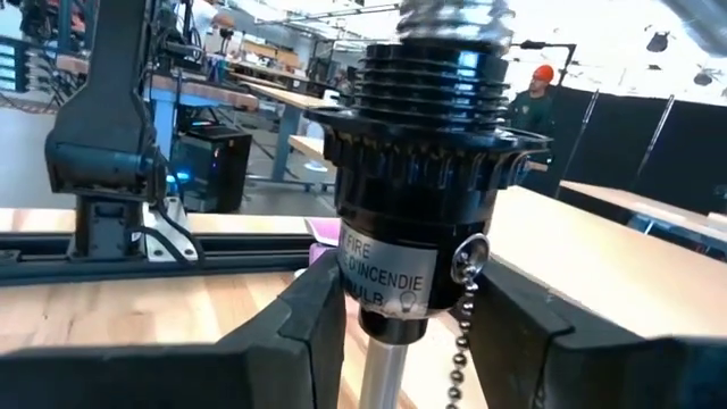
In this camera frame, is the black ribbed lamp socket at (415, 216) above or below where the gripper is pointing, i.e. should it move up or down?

up

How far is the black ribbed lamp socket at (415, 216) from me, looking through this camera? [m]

0.080

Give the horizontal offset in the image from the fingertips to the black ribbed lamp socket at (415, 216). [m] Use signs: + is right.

+0.001

